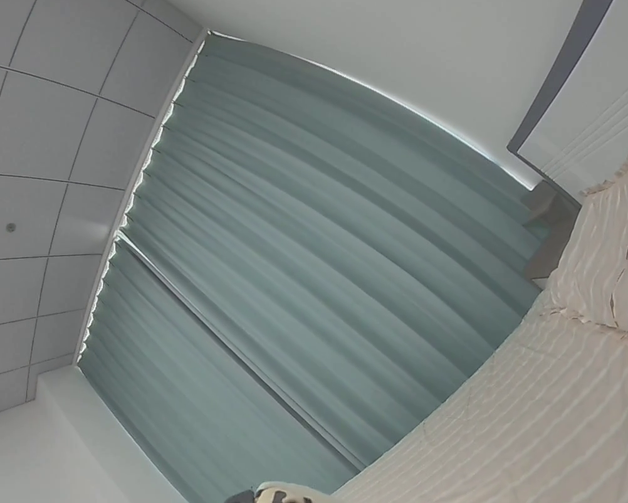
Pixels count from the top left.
I'd like the distance from the camera to the surface at (429,104). Use m. Round it. Answer in a sentence.
Its depth is about 1.5 m.
Depth to the surface at (151,344), please. Use m. Round it. Tell me briefly.
Maybe 2.3 m.
distance from camera to the surface at (65,106), in m? Round it. Tell me briefly.
Approximately 1.6 m.
how far is the surface at (76,492) from the surface at (403,107) in real life
Use m. Round it. Answer in a sentence.
It's about 3.8 m.
Which lies at a shorter distance from the camera: the surface at (108,340) or the surface at (403,107)? Answer in a sentence.
It's the surface at (403,107).
